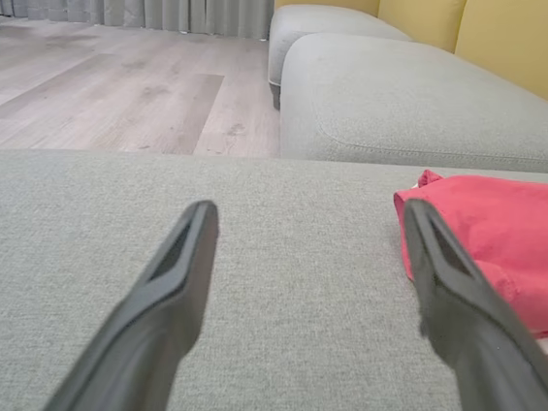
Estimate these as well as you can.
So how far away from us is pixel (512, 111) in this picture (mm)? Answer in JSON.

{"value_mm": 782}

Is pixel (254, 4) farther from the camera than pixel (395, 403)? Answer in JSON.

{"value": true}

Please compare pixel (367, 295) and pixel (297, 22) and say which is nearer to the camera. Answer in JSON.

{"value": "pixel (367, 295)"}

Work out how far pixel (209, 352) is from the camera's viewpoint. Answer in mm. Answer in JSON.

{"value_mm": 241}

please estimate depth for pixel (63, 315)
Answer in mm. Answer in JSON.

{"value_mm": 260}

